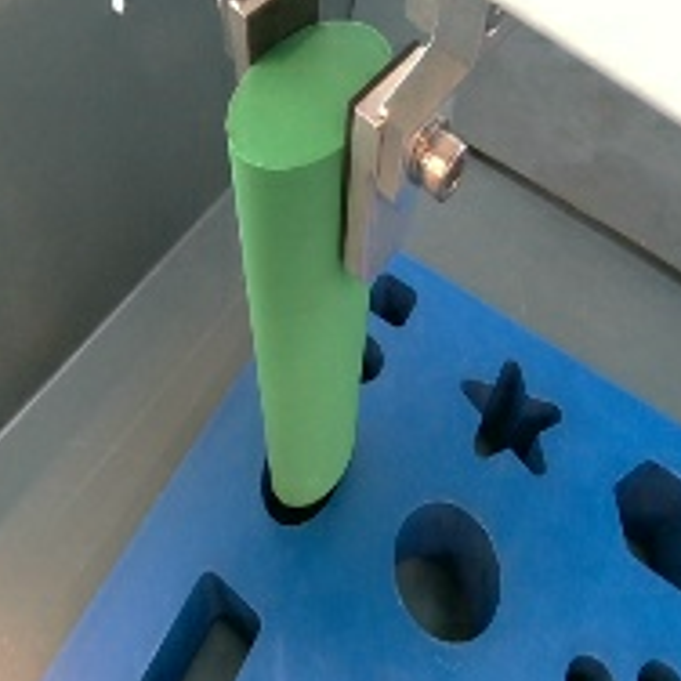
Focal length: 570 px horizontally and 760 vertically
Question: Between the spot at (128,353) and the spot at (226,443), what's the distance, in cm? Tell me briefly.
Answer: Roughly 11.0 cm in a straight line.

Question: In this image, which is closer: the spot at (226,443) or the spot at (624,5)? Tell me briefly.
Answer: Looks like the spot at (624,5).

Question: How much distance separates the camera from the spot at (128,353), in cm? Answer in a sentence.
Answer: The spot at (128,353) sits about 32.5 cm away.

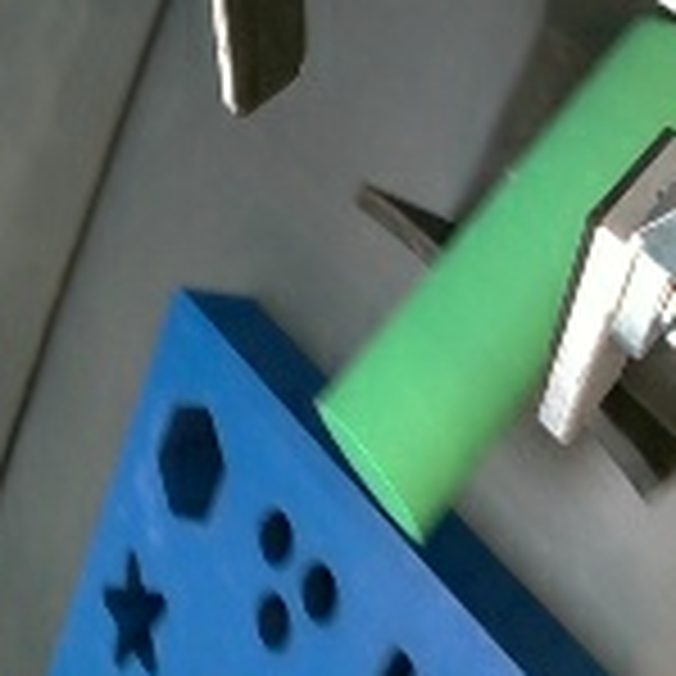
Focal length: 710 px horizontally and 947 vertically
Question: Between the spot at (537,651) and the spot at (406,374), what's the distance, in cm? Tell me briefly.
Answer: Roughly 10.7 cm in a straight line.

Question: In this image, which is closer: the spot at (65,342) or the spot at (347,61)? Tell me briefly.
Answer: Looks like the spot at (347,61).

Question: How much distance separates the camera from the spot at (43,38), in cm? Answer in a sentence.
Answer: The spot at (43,38) sits about 40.6 cm away.

